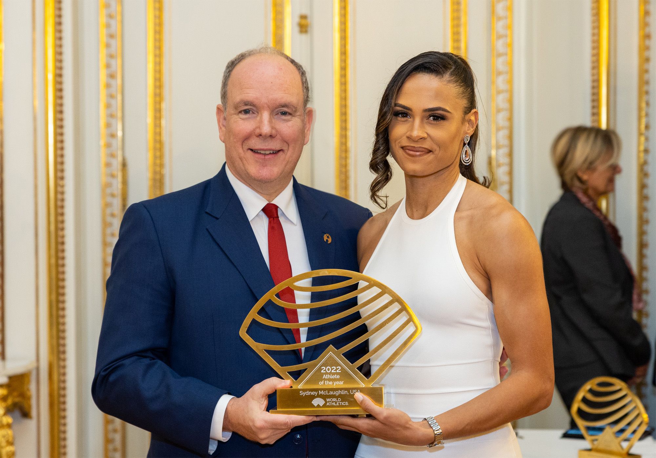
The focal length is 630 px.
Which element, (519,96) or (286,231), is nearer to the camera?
(286,231)

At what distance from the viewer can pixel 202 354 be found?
176 centimetres

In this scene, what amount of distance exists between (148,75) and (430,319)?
6.61ft

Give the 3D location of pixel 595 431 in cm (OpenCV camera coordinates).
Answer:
(104, 79, 245)

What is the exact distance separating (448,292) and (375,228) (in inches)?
17.3

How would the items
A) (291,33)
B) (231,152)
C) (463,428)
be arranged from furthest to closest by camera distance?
(291,33), (231,152), (463,428)

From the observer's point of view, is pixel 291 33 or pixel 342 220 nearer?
pixel 342 220

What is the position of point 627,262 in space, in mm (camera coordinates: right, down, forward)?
(1568, 177, 3293)

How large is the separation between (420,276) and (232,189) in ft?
2.11

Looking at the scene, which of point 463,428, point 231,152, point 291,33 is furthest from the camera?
point 291,33

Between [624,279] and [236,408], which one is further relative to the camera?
[624,279]

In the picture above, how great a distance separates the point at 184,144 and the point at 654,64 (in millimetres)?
2633

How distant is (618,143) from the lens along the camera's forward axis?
3357 millimetres

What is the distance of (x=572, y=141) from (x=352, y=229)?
5.93 ft

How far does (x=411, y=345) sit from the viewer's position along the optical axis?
167 centimetres

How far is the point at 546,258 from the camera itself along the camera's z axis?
122 inches

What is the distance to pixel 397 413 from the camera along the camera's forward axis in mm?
1480

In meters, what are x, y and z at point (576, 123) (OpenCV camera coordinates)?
(1.42, -0.60, 3.60)

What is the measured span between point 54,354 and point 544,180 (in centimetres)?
277

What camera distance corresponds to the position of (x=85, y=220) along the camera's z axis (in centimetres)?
299

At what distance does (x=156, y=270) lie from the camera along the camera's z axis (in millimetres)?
1758

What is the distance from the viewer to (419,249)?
173cm

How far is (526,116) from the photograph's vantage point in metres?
3.29
